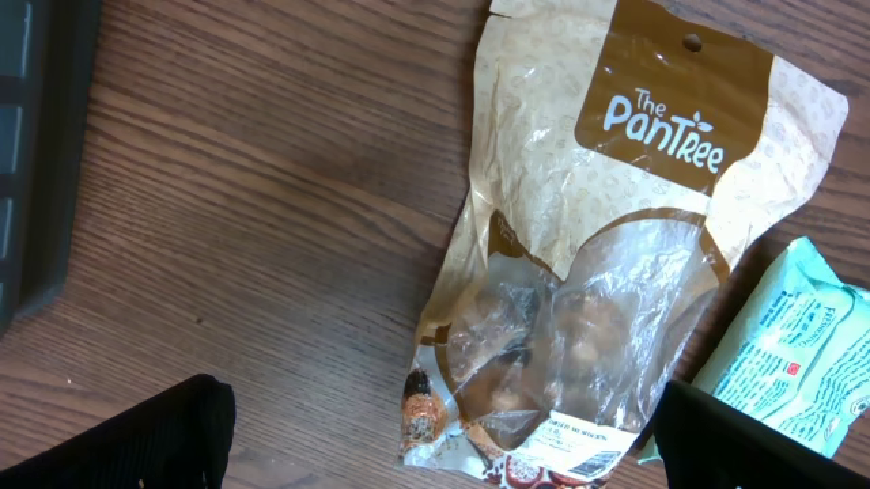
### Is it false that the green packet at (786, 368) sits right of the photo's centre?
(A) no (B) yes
A

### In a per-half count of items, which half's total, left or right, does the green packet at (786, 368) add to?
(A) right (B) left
A

